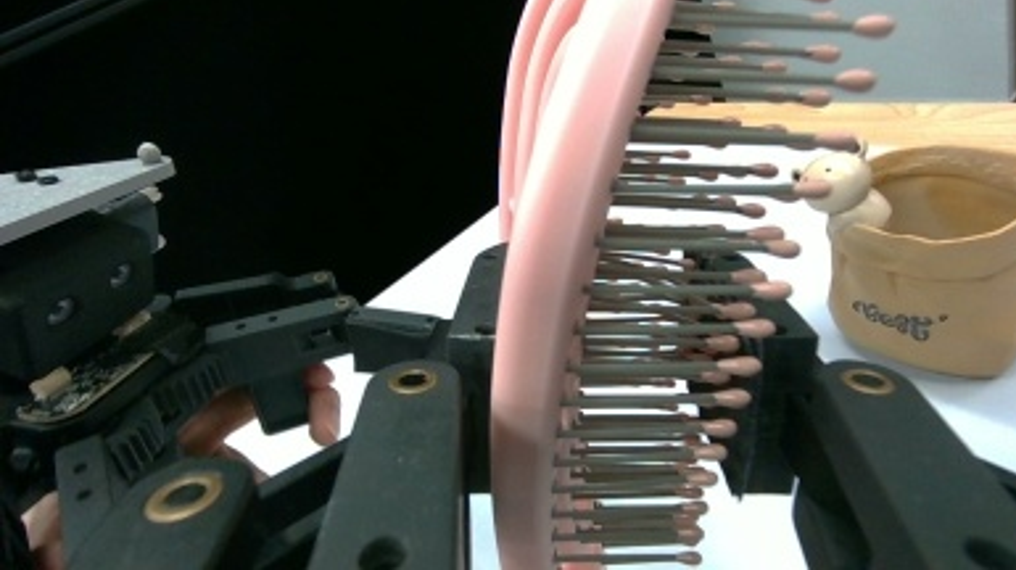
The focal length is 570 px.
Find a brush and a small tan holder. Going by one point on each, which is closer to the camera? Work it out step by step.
Brush: at (658, 333), depth ≈ 8.1 cm
Small tan holder: at (938, 296), depth ≈ 21.9 cm
Compare the depths: 8.1 < 21.9
Answer: brush
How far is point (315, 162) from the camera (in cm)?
115.9
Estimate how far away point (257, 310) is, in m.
0.21
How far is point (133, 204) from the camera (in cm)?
18.0
